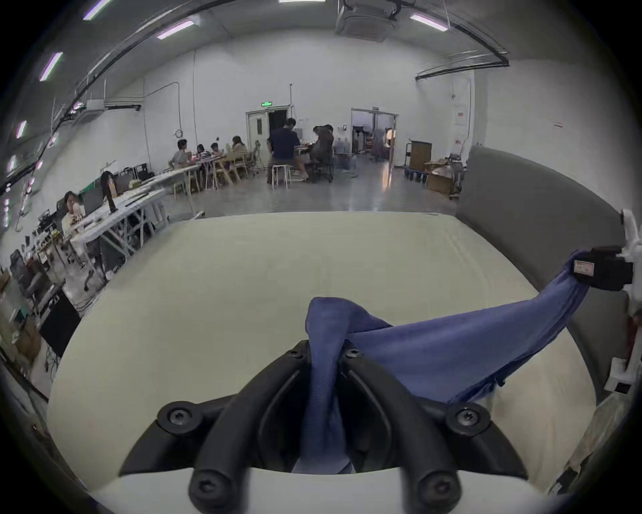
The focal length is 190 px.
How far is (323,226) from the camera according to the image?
91.1 centimetres

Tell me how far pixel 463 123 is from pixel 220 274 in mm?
8518

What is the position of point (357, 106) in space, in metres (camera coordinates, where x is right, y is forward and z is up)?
(1.234, 5.058, 5.086)

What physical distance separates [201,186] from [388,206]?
4348 millimetres

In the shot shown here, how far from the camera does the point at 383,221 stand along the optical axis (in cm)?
97.8

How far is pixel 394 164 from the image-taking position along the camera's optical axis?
6.314 metres

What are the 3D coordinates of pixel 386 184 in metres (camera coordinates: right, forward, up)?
(1.485, 4.021, 1.669)

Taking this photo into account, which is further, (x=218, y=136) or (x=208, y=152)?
(x=218, y=136)

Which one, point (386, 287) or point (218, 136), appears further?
point (218, 136)

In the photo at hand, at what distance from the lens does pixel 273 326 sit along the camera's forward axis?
445mm

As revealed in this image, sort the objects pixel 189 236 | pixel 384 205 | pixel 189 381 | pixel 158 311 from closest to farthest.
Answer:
pixel 189 381 → pixel 158 311 → pixel 189 236 → pixel 384 205

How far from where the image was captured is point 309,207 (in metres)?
2.572

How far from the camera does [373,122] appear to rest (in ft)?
17.977

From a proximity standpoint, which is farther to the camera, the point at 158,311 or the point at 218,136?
the point at 218,136

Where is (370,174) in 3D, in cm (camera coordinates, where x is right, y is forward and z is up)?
(141.4, 499.7, 236.8)

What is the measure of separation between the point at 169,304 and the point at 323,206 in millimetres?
2351

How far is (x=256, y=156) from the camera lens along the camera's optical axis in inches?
198.18

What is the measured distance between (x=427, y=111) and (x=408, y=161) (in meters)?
2.910

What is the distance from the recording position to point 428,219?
1.012 m

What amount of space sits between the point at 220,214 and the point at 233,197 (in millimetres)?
886

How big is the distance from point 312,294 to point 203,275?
0.408 meters

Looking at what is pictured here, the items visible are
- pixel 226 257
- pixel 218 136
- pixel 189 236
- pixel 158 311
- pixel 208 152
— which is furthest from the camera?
pixel 218 136

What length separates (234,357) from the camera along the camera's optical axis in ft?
1.202
